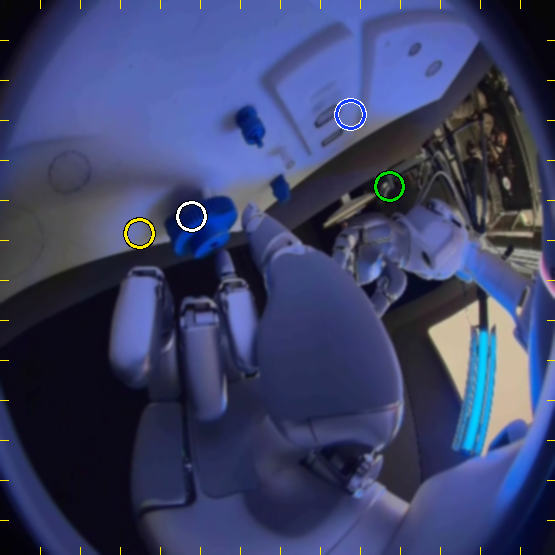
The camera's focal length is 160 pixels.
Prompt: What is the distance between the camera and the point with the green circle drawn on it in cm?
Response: 102.0 cm

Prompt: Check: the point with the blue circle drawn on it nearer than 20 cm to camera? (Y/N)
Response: Y

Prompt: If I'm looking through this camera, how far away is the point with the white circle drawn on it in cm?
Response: 9.7 cm

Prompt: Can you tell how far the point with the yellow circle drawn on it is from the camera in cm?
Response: 10.7 cm

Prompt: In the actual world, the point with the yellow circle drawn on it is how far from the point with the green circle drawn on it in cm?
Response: 144.9 cm

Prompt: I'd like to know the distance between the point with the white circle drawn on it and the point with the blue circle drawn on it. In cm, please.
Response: 14.8 cm

